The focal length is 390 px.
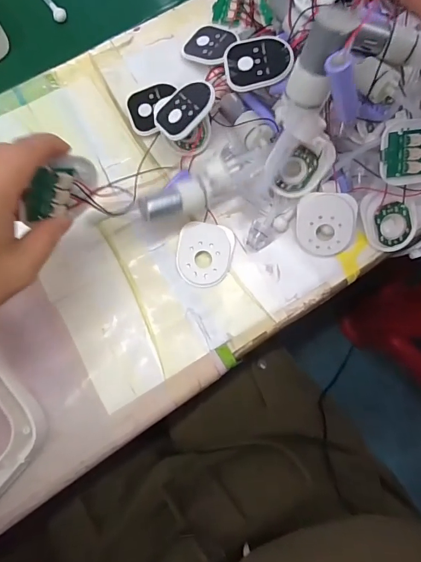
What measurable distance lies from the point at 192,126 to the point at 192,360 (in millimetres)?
198

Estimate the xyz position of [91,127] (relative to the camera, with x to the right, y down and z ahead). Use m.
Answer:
(-0.120, -0.155, 0.371)

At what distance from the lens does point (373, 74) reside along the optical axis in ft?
1.01

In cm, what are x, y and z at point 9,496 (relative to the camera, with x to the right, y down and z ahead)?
(-15.5, 16.1, 31.2)

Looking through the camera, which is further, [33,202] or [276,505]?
[276,505]

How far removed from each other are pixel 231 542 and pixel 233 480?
0.05 meters

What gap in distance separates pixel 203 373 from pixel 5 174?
0.22 m

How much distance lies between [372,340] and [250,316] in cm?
80.6

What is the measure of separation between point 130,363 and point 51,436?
3.22 inches

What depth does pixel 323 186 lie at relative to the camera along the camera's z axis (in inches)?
13.62

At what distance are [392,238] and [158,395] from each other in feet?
0.81

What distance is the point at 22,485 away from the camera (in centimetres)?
31.5

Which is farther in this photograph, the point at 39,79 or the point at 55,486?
the point at 39,79

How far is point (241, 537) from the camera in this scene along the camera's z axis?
347 mm

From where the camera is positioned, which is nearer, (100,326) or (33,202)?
(33,202)

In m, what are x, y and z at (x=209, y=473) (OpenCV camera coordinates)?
(-0.003, 0.185, 0.413)

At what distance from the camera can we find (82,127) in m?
0.37

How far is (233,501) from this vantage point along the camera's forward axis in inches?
14.49

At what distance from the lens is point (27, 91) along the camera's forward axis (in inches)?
14.74

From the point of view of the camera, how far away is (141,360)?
33.7 cm

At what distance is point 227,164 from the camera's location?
339 millimetres

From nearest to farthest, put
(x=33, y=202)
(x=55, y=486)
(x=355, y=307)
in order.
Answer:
(x=33, y=202), (x=55, y=486), (x=355, y=307)

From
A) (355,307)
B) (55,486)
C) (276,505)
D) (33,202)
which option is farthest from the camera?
(355,307)
